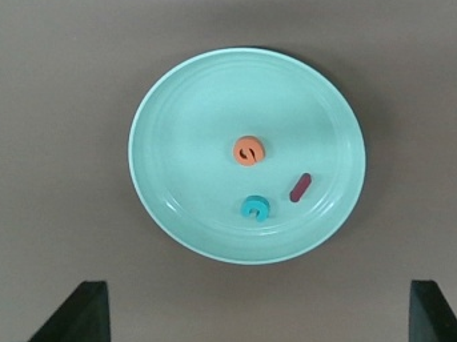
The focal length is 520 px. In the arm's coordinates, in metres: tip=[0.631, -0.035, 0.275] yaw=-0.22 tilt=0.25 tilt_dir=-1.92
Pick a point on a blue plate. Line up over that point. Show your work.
Blue plate: pixel (228, 210)
Spot straight below the gripper: (289, 66)
Error right in the image ≈ -0.059 m
Error up in the image ≈ -0.137 m
Image right, in the arm's axes = (cos(yaw), sin(yaw)) = (cos(-0.22), sin(-0.22)) = (0.976, -0.218)
Image up, in the arm's axes = (-sin(yaw), cos(yaw)) = (0.218, 0.976)
Move = error right * image right + error up * image up = -0.059 * (0.976, -0.218) + (-0.137) * (0.218, 0.976) = (-0.087, -0.121) m
New position = tip + move = (0.631, -0.035) + (-0.087, -0.121) = (0.544, -0.156) m
Distance to move = sqrt((-0.087)^2 + (-0.121)^2) = 0.149 m
Lined up already (within 0.02 m)? 0.149 >= 0.02, so no
